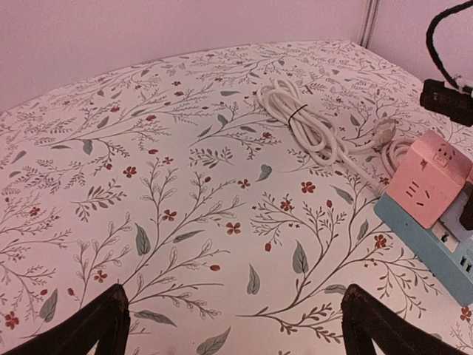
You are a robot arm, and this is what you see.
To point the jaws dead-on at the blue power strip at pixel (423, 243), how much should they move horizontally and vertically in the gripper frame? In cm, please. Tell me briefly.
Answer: It's 18.2 centimetres right and 5.5 centimetres down.
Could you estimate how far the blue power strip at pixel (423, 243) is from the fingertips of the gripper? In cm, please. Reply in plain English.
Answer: Straight-line range from the fingertips to the blue power strip at pixel (423, 243): 20.8 centimetres.
